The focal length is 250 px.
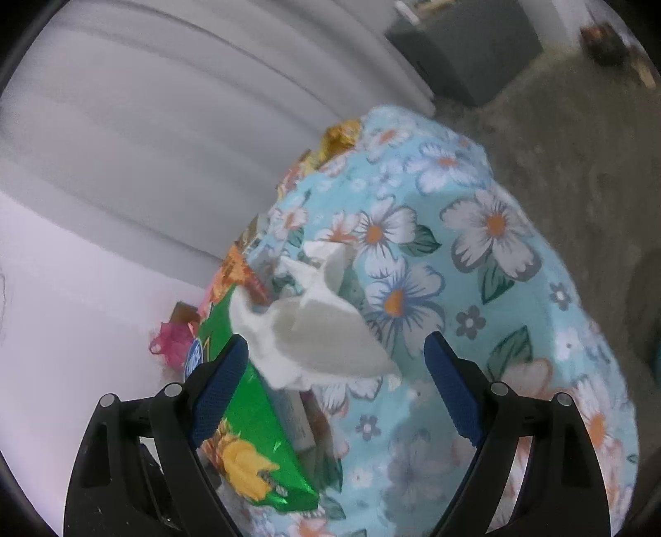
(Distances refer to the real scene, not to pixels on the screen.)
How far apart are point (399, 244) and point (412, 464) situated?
12.7 centimetres

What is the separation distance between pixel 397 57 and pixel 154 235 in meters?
1.30

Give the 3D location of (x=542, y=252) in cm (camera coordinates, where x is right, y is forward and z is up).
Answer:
(10.6, 10.1, 1.0)

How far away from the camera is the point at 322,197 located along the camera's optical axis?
24.8 cm

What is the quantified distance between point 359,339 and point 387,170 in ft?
0.44

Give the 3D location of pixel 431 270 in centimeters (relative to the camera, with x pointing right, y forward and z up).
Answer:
(5.2, 13.4, 0.0)

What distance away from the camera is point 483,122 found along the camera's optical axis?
652 mm

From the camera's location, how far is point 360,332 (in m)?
0.14

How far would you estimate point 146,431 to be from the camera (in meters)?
0.05

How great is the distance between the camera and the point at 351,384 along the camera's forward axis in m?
0.14

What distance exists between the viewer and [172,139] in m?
0.74

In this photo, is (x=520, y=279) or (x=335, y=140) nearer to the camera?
(x=520, y=279)

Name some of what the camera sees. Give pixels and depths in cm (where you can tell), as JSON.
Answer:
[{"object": "pink bag", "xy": [174, 338], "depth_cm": 99.8}, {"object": "chip bag", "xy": [252, 434]}, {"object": "crumpled white tissue", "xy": [314, 334]}]

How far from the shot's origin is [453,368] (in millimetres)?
77

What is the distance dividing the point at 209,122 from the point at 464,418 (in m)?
1.04

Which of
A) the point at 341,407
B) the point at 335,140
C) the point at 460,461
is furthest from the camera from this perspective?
the point at 335,140

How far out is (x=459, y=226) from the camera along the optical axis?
13.0cm

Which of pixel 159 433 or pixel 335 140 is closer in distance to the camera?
pixel 159 433
